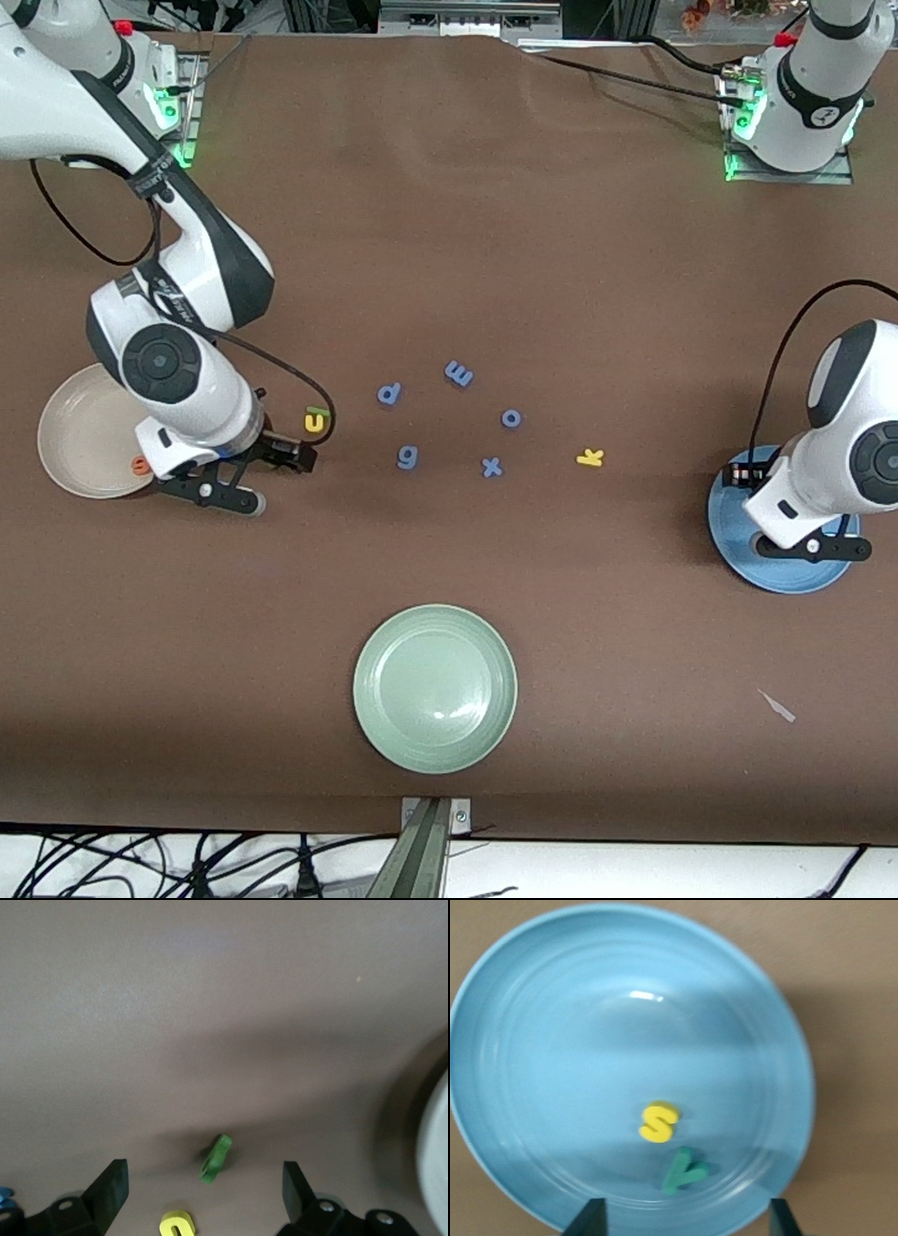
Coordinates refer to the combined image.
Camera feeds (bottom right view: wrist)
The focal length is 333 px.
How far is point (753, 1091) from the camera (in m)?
0.188
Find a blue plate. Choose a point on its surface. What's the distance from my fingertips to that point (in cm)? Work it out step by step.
Where the fingertips would meet: at (688, 1210), depth ≈ 16.4 cm
Blue plate: at (511, 979), depth ≈ 16.7 cm
Forward = object depth - fingertip depth = 16.7 - 16.4 = 0.3 cm
Right of the fingertips ≈ -9.1 cm
Down from the fingertips ≈ -11.6 cm
Straight-line distance = sqrt(forward^2 + right^2 + down^2) = sqrt(0.3^2 + (-9.1)^2 + (-11.6)^2) = 14.7 cm
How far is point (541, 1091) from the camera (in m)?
0.195
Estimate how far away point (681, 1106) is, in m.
0.196
